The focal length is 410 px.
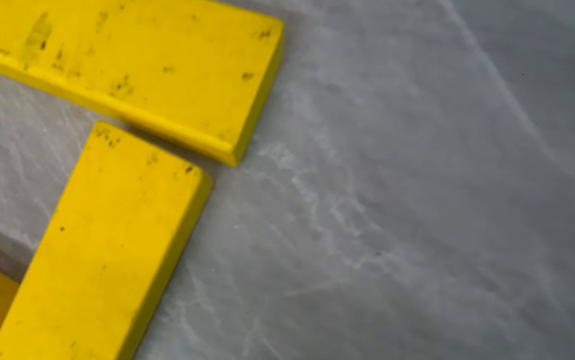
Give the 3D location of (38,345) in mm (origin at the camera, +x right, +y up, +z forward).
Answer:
(-57, -35, 81)

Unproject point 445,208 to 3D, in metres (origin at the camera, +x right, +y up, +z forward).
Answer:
(0.033, -0.007, 0.104)

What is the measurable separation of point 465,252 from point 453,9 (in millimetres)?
52

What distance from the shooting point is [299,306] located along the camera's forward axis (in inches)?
3.87

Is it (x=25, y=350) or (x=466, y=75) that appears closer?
(x=25, y=350)

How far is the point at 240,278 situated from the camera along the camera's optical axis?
0.099m

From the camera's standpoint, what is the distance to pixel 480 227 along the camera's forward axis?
0.103 meters

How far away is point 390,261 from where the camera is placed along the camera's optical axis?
10.1 cm

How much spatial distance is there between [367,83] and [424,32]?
16 mm

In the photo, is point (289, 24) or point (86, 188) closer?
point (86, 188)

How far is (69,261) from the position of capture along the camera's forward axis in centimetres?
8.5

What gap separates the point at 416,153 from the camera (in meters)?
0.107

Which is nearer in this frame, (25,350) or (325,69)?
(25,350)

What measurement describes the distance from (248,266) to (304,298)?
1.5 centimetres

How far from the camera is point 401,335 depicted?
9.8 centimetres

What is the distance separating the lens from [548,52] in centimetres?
11.2

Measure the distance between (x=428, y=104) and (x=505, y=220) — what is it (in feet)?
0.094

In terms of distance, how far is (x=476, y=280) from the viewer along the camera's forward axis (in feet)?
0.331

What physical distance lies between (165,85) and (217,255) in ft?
0.131

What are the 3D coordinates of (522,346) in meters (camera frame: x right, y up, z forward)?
(0.047, -0.033, 0.098)

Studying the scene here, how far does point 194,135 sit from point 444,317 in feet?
0.216
